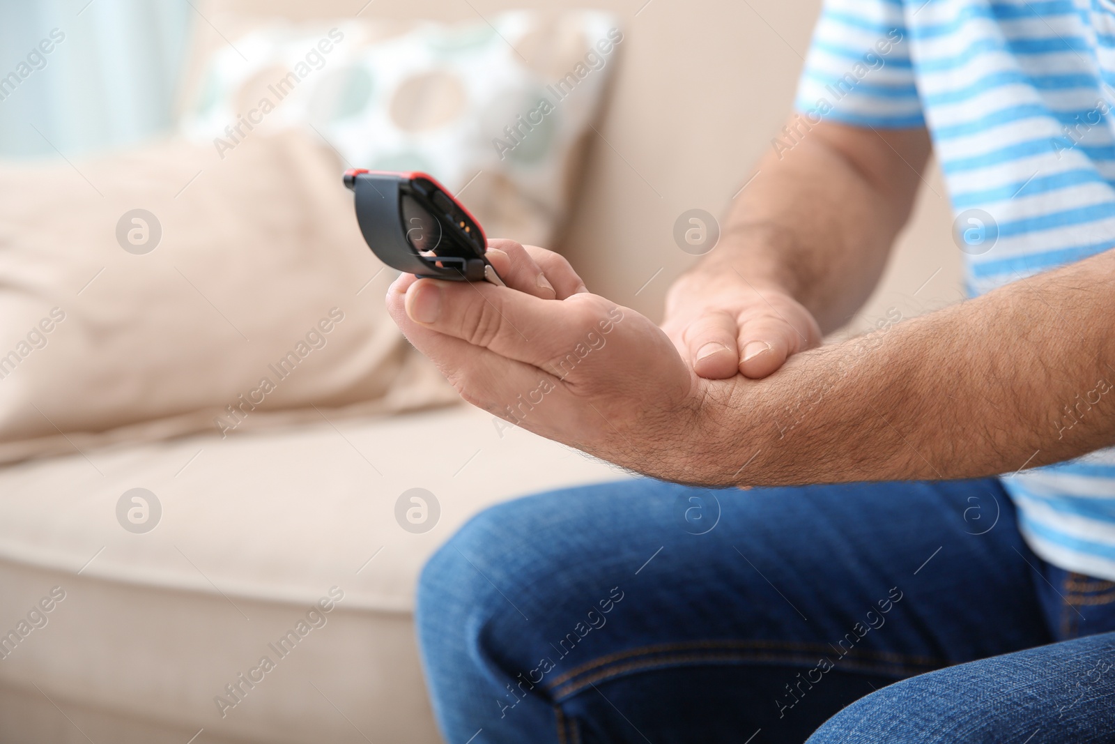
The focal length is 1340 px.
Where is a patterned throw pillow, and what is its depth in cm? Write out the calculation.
Location: (426, 102)
Edges: (202, 81), (594, 115)
Size in pixels = √((594 − 202)² + (115 − 81)²) = 393 px
Actual size ≈ 40.0 cm
Depth = focal length × actual size / size in pixels = 1340 × 40.0 / 393 = 136.4 cm
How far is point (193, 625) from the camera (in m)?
1.066
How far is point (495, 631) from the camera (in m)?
0.863
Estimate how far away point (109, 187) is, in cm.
125.9
